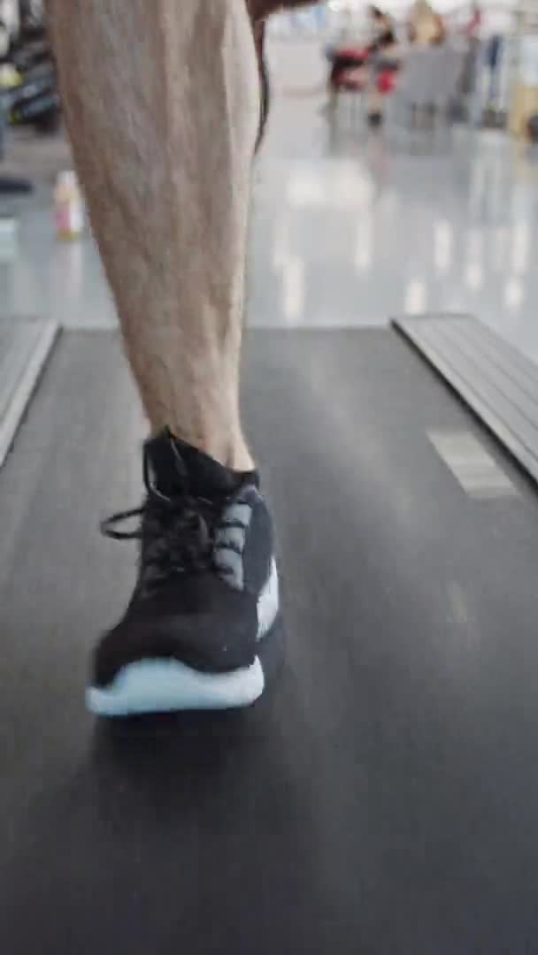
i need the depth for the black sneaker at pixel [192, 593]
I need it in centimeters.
100.7 centimeters
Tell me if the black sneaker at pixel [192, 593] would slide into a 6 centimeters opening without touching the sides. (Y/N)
N
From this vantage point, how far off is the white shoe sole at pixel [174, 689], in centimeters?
98.9 centimeters
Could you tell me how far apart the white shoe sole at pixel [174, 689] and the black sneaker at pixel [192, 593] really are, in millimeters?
61 millimeters
